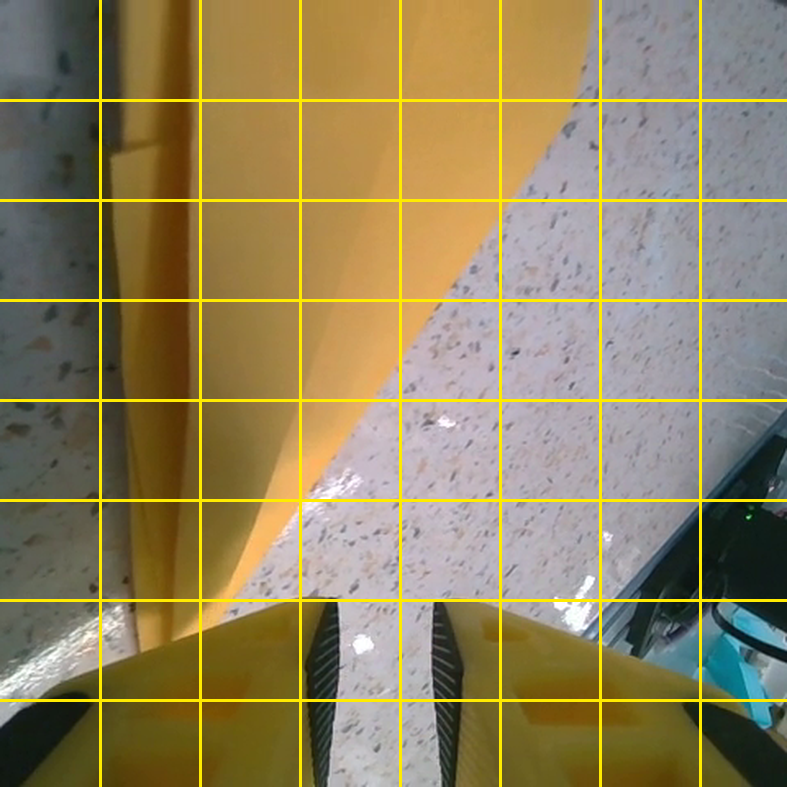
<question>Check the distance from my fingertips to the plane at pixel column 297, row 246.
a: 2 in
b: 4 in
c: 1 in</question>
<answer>a</answer>
